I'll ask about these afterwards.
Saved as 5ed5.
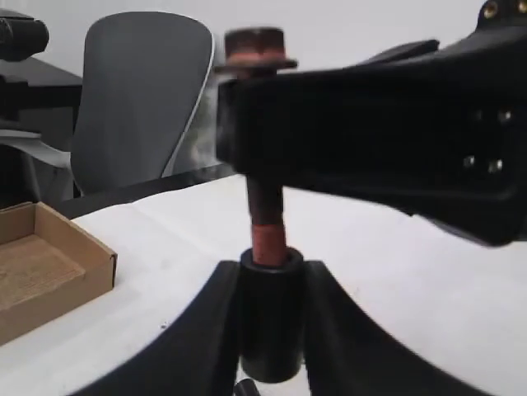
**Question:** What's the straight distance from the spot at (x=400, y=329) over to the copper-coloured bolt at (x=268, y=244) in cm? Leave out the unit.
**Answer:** 37.9

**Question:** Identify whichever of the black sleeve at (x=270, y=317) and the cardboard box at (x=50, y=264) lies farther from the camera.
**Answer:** cardboard box

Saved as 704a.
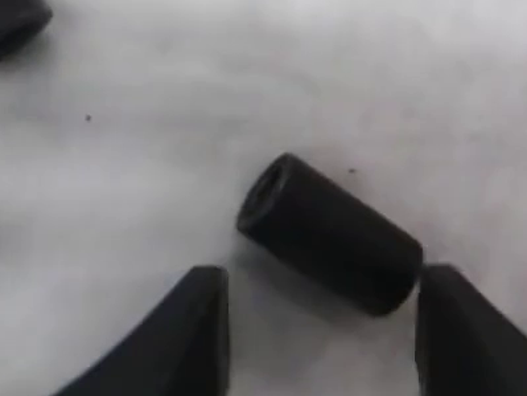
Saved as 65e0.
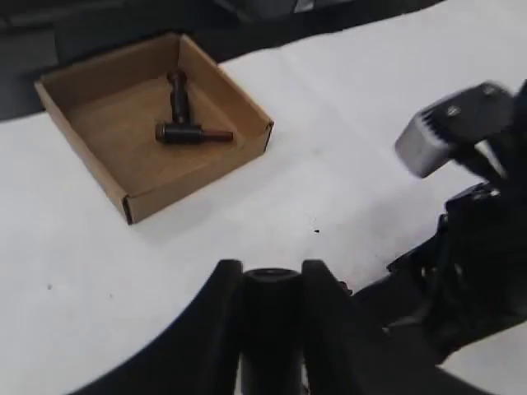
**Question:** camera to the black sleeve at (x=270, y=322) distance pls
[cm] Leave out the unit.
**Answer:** 10.3

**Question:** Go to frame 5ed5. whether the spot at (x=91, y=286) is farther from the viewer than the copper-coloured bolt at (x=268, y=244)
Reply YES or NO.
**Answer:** YES.

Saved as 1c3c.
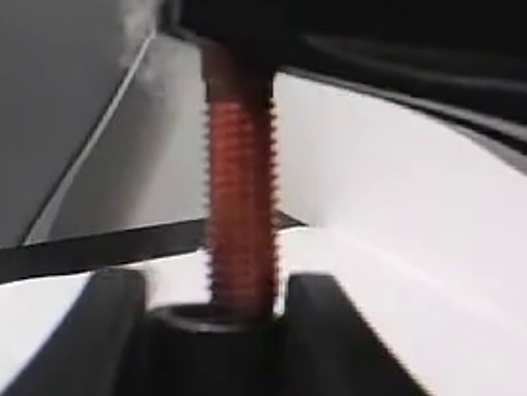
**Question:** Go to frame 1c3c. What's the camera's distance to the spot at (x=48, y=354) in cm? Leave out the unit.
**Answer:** 9.5

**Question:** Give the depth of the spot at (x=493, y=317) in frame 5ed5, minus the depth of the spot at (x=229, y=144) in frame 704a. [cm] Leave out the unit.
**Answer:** 33.6

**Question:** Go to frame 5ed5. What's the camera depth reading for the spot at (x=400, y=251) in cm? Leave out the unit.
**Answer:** 57.8

